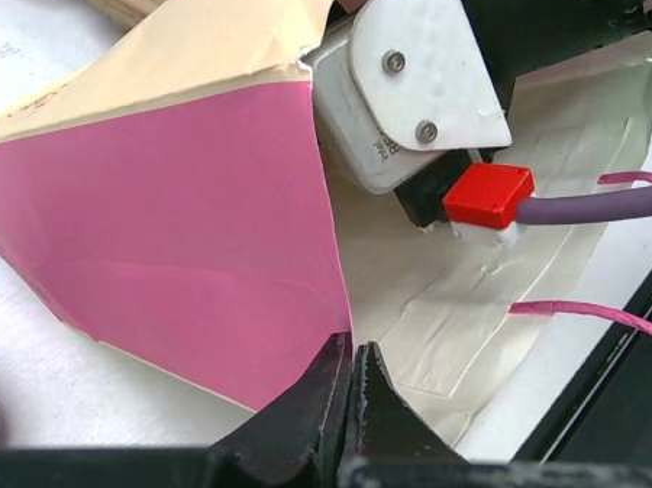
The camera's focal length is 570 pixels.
Roughly how far is the spot at (552, 145) from the spot at (599, 167) in the actual scene (centimeters)?
2.3 cm
What distance is the spot at (407, 416) from the camera at?
(A) 8.9 cm
(B) 5.5 cm
(C) 3.3 cm
A
the depth at the spot at (184, 285)?
(A) 8.9 cm
(B) 17.8 cm
(C) 71.8 cm
(D) 35.7 cm
B
what is distance of the spot at (552, 145) to the camera
(A) 23.3 cm
(B) 9.5 cm
(C) 14.9 cm
A
